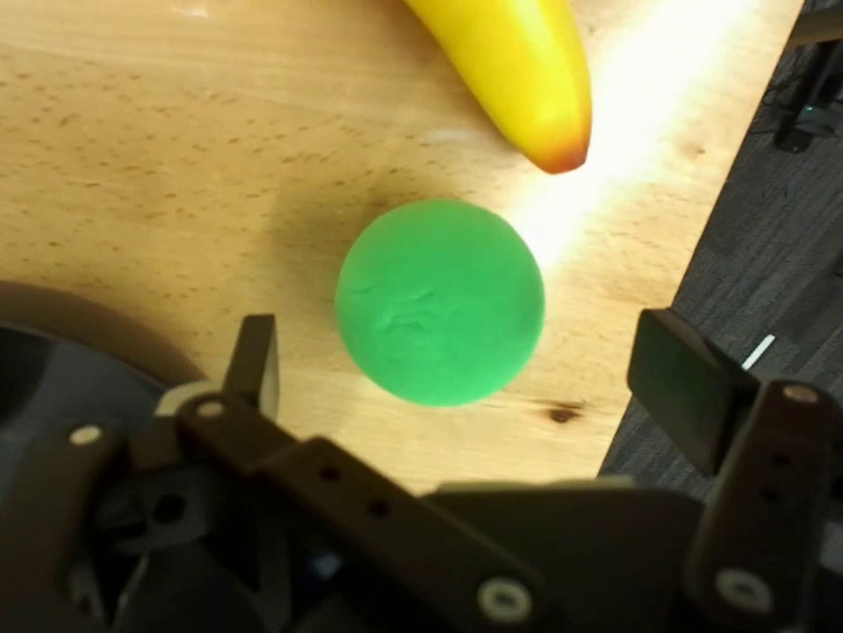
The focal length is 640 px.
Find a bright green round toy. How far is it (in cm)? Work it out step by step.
Location: (440, 284)
Edges: (336, 303), (543, 303)
Size in the image = 543 - 336 = 207 px
True size ≈ 5.7 cm
Distance from the camera = focal length · true size / size in the image = 640 · 5.7 / 207 = 17.6 cm
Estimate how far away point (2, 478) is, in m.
0.224
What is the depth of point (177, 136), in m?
0.188
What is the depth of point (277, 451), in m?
0.100
